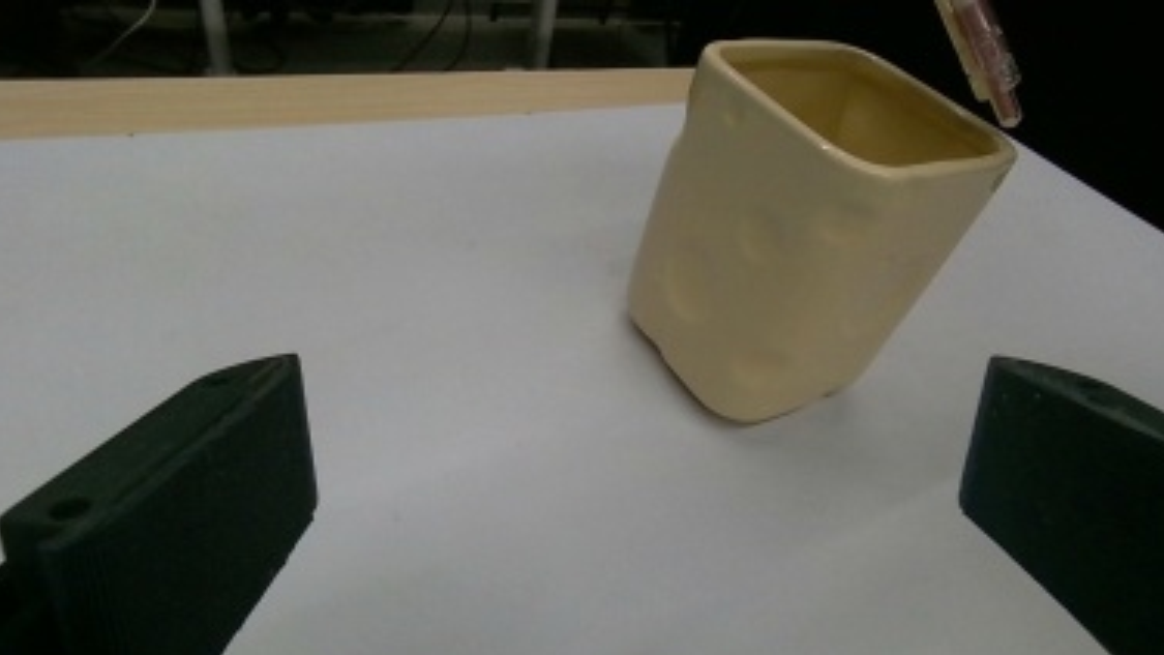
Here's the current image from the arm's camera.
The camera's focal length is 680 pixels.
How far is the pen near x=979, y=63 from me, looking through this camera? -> It's about 17.5 cm away.
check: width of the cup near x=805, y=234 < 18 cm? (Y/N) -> Y
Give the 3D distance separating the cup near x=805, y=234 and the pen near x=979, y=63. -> Close to 6.0 cm.
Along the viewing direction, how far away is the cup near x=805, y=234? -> It's 19.3 cm away.
